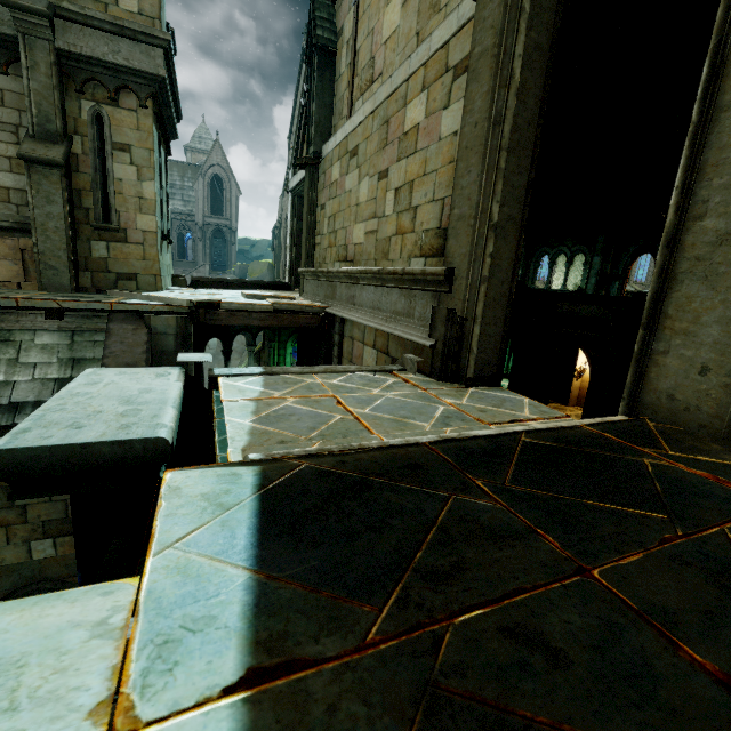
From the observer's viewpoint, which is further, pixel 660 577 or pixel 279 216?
pixel 279 216

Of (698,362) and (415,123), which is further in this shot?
(415,123)

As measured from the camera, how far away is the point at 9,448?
77.7 inches

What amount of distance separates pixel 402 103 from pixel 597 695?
7272mm

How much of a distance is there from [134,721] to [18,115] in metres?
10.2

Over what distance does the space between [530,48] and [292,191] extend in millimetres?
11862

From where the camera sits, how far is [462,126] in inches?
162

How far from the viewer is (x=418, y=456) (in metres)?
1.62

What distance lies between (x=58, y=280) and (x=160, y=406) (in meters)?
6.65

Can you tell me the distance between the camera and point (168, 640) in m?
0.73

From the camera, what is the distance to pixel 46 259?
707 cm

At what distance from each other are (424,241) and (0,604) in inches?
217

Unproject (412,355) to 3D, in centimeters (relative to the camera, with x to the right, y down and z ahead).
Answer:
(63, -13, 484)

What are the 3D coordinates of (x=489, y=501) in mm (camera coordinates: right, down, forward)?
(446, 491, 1315)

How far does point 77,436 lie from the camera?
2.16 meters

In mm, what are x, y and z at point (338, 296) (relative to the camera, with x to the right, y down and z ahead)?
(-602, -1549, 8195)

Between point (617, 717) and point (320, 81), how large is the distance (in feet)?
41.2

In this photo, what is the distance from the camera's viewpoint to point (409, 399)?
12.1ft

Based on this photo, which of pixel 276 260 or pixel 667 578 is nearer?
pixel 667 578

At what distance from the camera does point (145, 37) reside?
7.03 meters

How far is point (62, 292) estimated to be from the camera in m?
7.23

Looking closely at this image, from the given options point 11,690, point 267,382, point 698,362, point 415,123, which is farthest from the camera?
point 415,123

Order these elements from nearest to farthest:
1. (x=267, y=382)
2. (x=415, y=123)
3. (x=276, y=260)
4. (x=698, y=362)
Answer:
(x=698, y=362) < (x=267, y=382) < (x=415, y=123) < (x=276, y=260)
